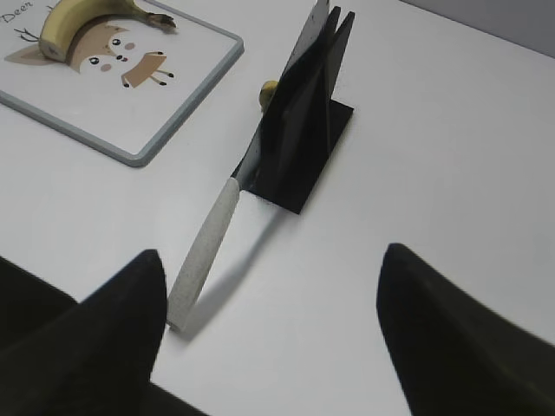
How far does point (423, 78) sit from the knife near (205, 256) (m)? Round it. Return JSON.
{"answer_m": 0.37}
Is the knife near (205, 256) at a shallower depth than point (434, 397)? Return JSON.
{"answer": false}
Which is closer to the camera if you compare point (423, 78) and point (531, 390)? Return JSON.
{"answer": "point (531, 390)"}
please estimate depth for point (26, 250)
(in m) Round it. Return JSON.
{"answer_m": 0.36}
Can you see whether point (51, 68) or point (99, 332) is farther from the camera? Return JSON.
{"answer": "point (51, 68)"}
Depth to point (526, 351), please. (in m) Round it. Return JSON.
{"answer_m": 0.07}
